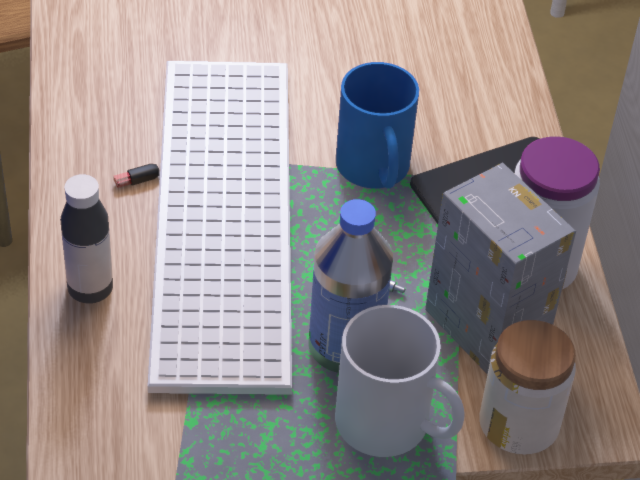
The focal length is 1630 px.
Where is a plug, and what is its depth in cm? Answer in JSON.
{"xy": [137, 175], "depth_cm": 164.1}
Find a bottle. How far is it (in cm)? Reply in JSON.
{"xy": [347, 279], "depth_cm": 140.7}
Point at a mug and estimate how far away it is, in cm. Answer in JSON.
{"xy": [390, 403], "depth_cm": 138.3}
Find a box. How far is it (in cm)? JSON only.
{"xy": [495, 260], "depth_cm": 140.9}
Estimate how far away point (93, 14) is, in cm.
182.2
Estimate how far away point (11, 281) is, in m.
2.728
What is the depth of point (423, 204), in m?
1.646
